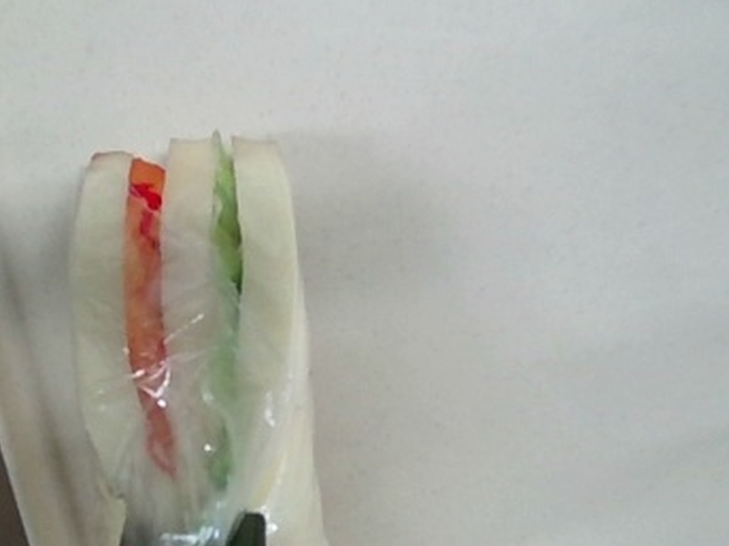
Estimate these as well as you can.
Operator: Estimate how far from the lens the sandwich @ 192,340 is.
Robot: 14.5 cm or so.
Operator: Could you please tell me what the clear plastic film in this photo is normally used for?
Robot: Wrapping and protecting food
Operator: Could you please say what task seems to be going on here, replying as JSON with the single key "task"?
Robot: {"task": "gripping or handling a wrapped sandwich"}
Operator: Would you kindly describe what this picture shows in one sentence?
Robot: A sandwich with white bread and layers of red and green filling, wrapped in clear plastic, is seen against a plain pale surface, with a dark gripper tip at the bottom edge.
